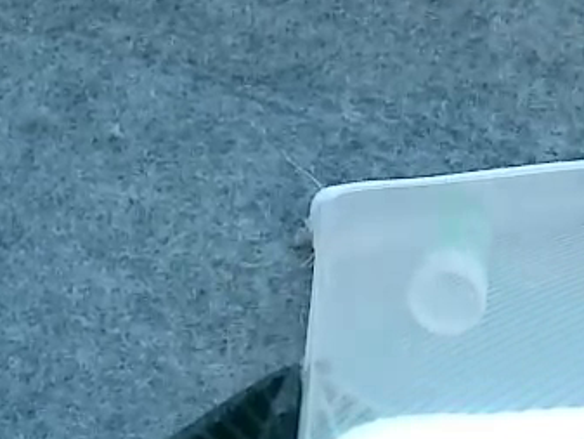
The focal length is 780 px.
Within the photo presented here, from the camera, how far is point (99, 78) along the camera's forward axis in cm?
27.6

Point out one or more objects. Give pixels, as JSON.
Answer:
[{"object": "clear pouch", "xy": [553, 309]}]

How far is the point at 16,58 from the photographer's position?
0.281m

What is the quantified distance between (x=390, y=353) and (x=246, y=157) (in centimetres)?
8.2

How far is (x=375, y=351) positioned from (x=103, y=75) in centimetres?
13.2

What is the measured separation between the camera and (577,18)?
26.9 centimetres

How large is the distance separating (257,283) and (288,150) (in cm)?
4.7

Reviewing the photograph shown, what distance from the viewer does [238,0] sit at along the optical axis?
274 mm

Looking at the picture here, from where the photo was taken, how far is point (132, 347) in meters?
0.267

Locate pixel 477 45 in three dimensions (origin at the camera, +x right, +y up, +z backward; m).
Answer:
(0.063, 0.059, -0.268)

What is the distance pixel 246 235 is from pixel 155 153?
0.139 ft

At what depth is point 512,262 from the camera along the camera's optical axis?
0.821ft

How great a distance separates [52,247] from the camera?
0.894ft

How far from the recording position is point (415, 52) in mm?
268

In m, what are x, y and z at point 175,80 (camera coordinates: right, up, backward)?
(-0.040, 0.047, -0.274)
